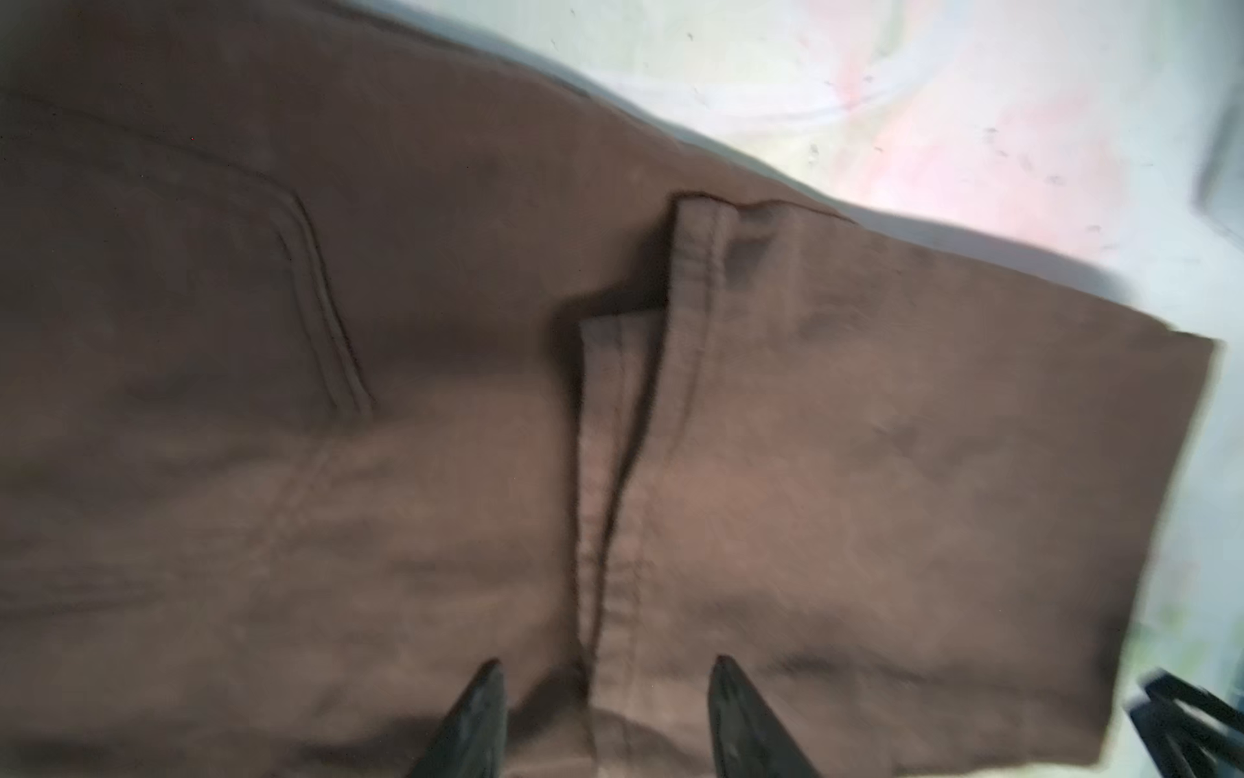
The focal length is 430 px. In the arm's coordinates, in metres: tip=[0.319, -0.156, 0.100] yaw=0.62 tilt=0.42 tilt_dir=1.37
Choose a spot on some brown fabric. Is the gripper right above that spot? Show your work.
Brown fabric: at (321, 220)
Where the gripper would land: (538, 525)
Gap right in the picture ≈ -0.064 m
Gap up in the picture ≈ 0.100 m
Picture right, in the arm's axes = (cos(yaw), sin(yaw)) = (cos(0.62), sin(0.62)) = (0.814, 0.581)
Picture up, in the arm's axes = (-sin(yaw), cos(yaw)) = (-0.581, 0.814)
Move = gap right · picture right + gap up · picture up = -0.064 · (0.814, 0.581) + 0.100 · (-0.581, 0.814) = (-0.110, 0.044) m
Goal = tip + move = (0.319, -0.156) + (-0.110, 0.044) = (0.209, -0.112) m
Length of the move = √((-0.110)² + 0.044²) = 0.118 m
Lined up (within 0.02 m)? 0.118 ≥ 0.02, so no
